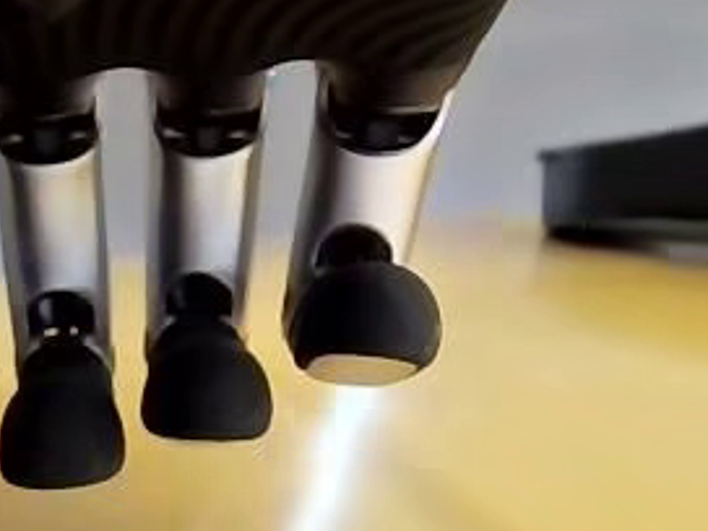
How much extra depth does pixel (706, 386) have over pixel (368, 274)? 11.8 cm
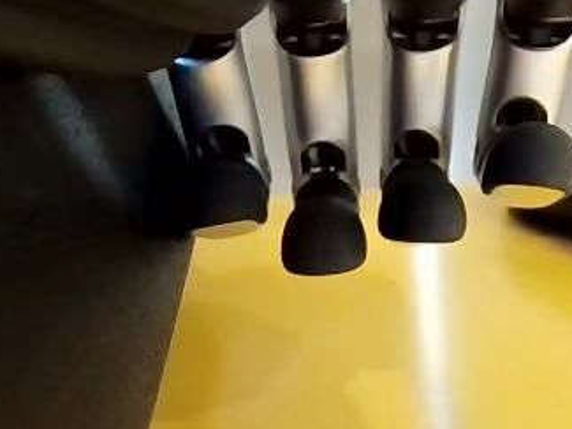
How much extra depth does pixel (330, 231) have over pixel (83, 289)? 3.6 cm
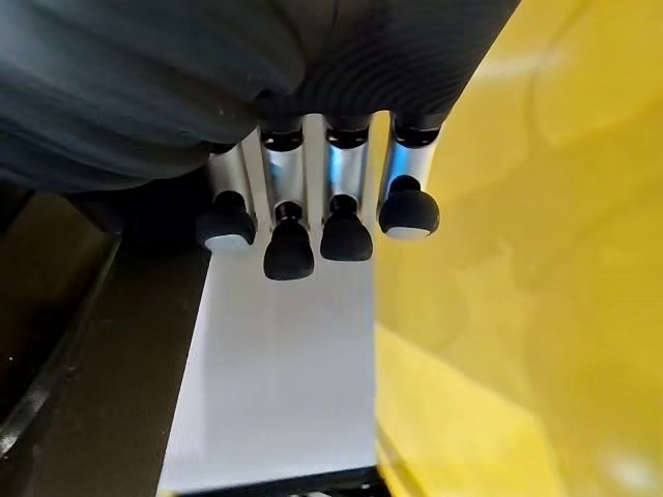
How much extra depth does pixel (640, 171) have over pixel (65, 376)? 10.5 cm
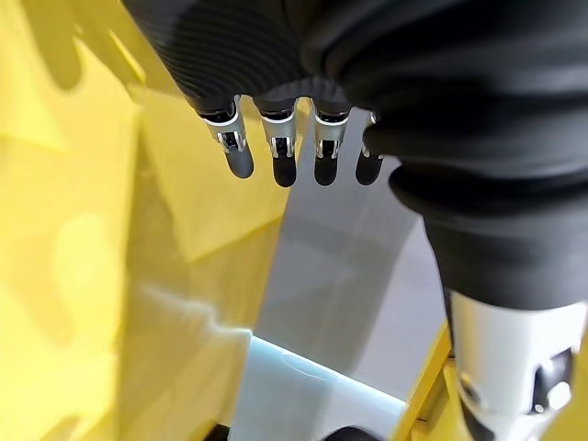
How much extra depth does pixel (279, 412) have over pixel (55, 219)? 67.9 cm
